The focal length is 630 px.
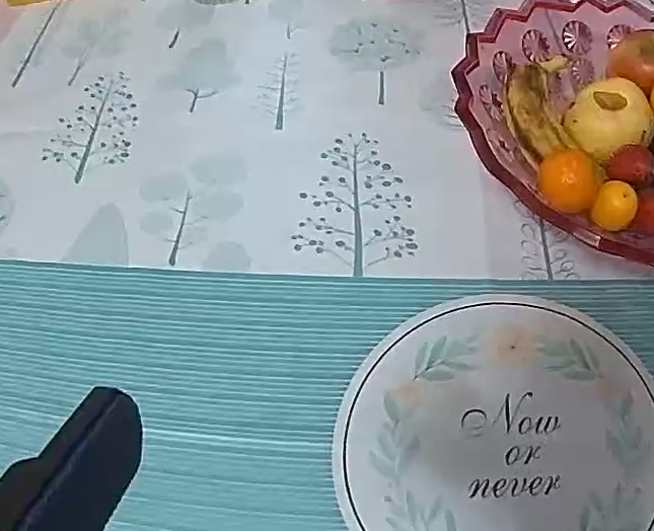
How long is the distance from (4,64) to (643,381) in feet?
2.106

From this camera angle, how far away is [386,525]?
321 millimetres

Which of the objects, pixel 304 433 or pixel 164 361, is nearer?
pixel 304 433

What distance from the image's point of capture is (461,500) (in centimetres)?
32.5

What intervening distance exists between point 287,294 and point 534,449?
0.182 m

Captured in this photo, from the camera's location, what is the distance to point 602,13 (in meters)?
0.457

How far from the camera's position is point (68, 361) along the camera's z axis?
38.6 cm

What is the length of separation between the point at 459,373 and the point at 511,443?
0.053 metres

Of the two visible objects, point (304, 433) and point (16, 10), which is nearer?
point (304, 433)

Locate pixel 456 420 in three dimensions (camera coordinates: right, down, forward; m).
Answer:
(0.074, 0.091, 0.350)

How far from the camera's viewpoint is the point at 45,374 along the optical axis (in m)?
0.382

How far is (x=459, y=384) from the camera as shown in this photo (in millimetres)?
362

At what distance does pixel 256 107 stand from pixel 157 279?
17.0cm

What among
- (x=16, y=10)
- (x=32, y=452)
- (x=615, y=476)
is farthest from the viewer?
(x=16, y=10)

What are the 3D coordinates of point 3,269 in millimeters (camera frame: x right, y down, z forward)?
(-246, 7, 428)

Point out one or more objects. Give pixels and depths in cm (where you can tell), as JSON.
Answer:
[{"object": "yellow pear", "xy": [607, 115], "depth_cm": 39.2}, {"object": "banana", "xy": [536, 120], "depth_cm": 40.1}, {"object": "red apple", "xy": [648, 59], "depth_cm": 40.7}, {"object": "pink glass fruit bowl", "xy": [491, 79]}]

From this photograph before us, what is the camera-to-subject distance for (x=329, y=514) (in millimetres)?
327

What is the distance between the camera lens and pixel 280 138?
477 mm
